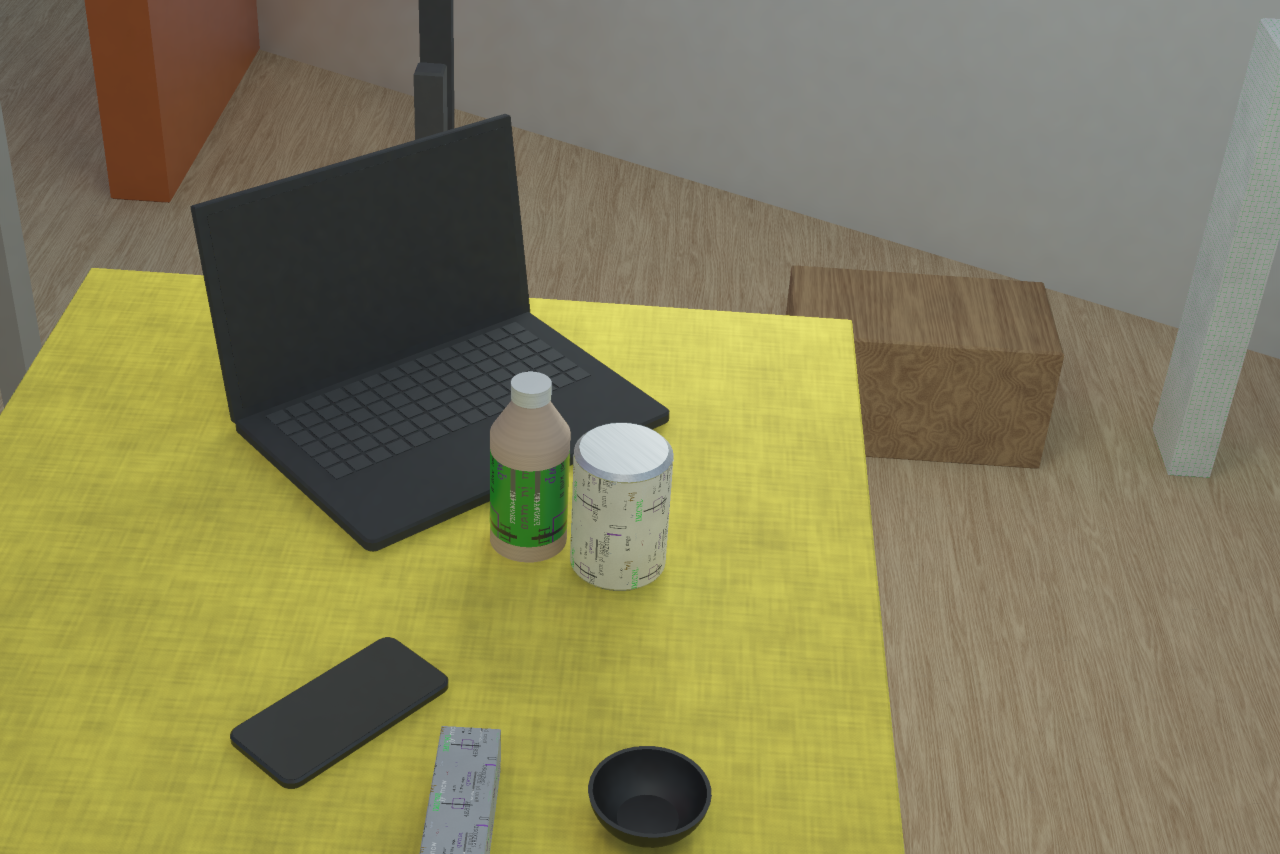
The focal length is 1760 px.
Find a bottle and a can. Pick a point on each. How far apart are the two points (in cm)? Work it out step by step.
Bottle: at (529, 473), depth ≈ 131.2 cm
Can: at (620, 506), depth ≈ 128.7 cm
Offset across the image ≈ 7.2 cm
Depth offset = 131.2 - 128.7 = 2.5 cm
Distance = √(offset across the image² + depth offset²) = √(7.2² + 2.5²) = 7.6 cm
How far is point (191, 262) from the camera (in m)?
3.500
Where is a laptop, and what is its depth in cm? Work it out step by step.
Position in the image: (390, 329)
Opposite edges: (338, 162), (488, 501)
Apparent size = √((488 - 338)² + (501 - 162)²) = 371 px
Physical size ≈ 31.3 cm
Depth = focal length · physical size / apparent size = 1760 · 31.3 / 371 = 148.5 cm
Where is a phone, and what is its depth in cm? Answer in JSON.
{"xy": [338, 712], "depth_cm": 120.4}
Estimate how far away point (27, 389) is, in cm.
152.0
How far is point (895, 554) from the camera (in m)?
2.845
